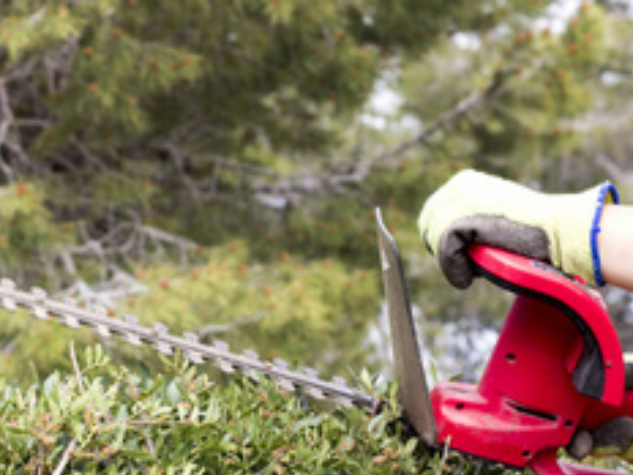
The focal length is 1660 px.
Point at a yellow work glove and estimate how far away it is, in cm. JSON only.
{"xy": [514, 225], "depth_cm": 152.8}
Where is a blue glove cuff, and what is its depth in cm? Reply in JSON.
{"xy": [598, 227], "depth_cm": 151.9}
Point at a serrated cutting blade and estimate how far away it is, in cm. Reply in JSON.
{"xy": [115, 328], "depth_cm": 161.8}
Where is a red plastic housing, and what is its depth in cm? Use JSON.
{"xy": [557, 386], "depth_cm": 163.3}
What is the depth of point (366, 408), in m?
1.664
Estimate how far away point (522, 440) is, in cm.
161.3
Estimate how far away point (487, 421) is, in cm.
160.5
